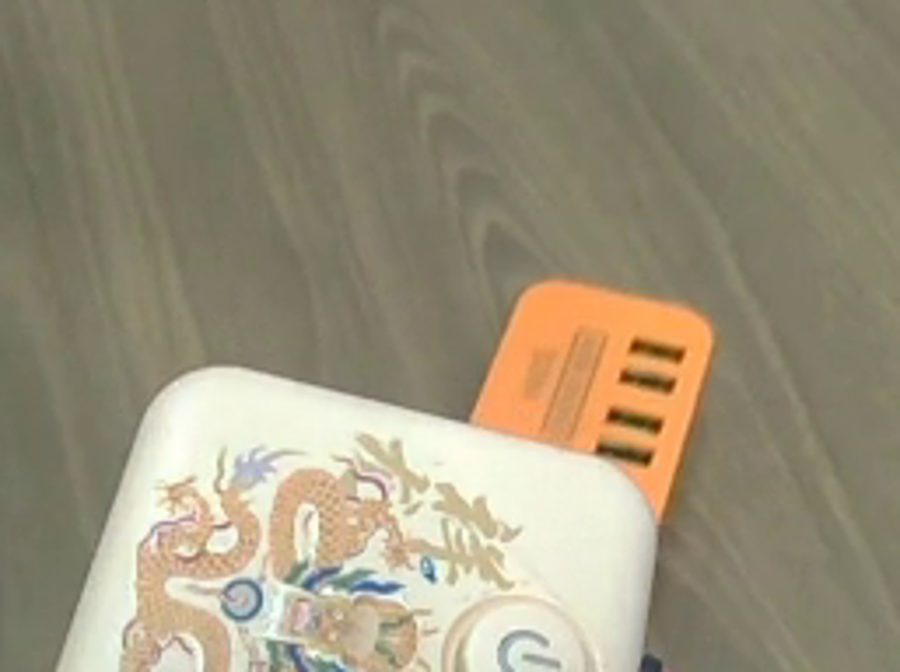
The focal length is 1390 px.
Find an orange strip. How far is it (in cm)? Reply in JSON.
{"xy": [607, 376], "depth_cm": 32.6}
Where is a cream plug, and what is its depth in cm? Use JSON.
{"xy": [306, 596], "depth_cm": 13.6}
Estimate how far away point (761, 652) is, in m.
0.319
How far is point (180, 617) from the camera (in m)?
0.133
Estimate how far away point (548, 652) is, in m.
0.135
